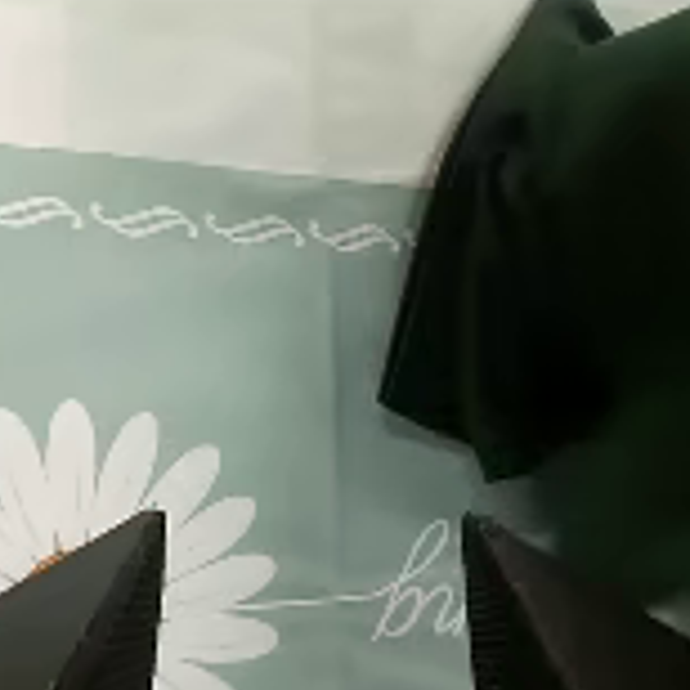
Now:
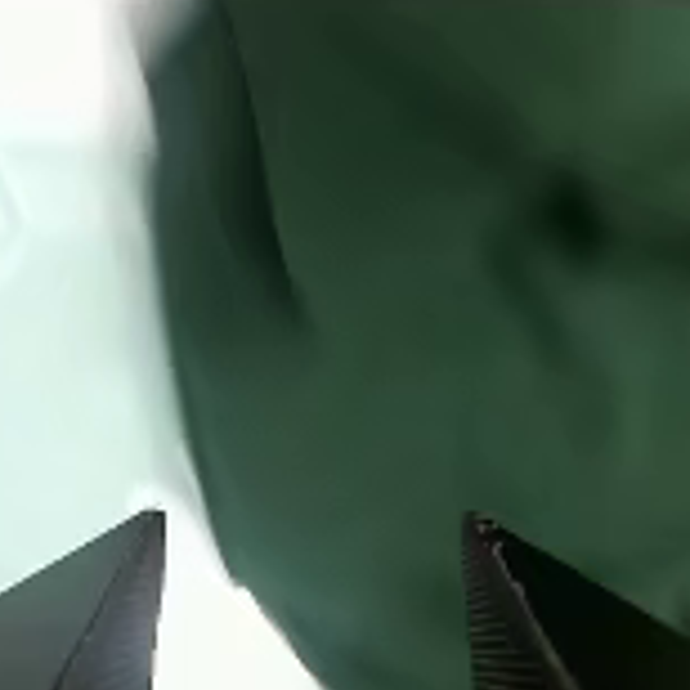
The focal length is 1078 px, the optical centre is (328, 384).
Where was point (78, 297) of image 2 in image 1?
out of view
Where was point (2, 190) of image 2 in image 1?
out of view
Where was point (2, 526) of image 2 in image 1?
out of view
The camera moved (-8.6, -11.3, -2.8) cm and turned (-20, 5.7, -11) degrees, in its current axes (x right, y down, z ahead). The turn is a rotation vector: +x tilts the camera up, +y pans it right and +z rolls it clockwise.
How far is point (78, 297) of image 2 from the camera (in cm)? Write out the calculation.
Match in image 1: out of view, so can't triangulate
Depth ≈ 25.4 cm
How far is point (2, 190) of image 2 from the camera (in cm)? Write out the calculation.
Match in image 1: out of view, so can't triangulate
Depth ≈ 23.7 cm
